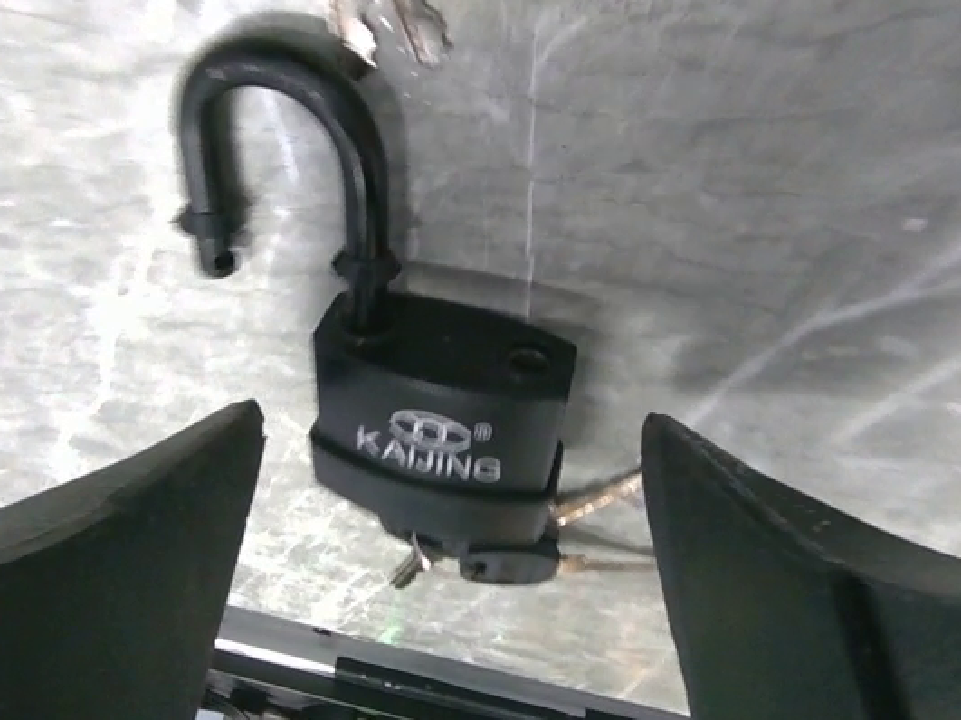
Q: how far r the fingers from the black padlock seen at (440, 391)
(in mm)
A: 15
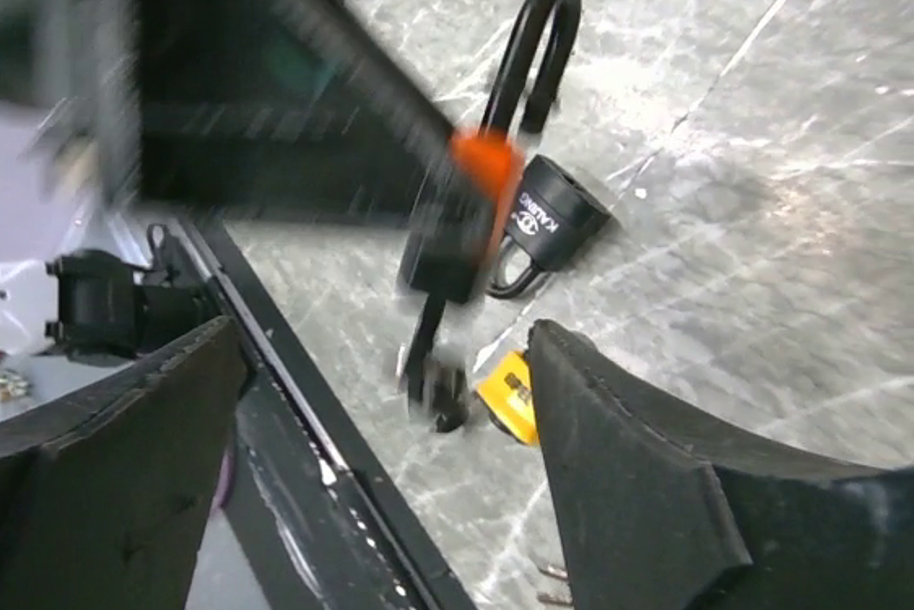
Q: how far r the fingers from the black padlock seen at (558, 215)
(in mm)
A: 242
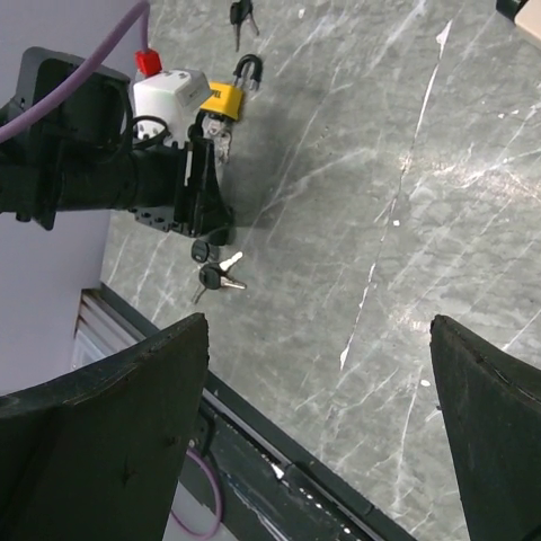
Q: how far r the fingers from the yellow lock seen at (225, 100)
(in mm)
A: 433
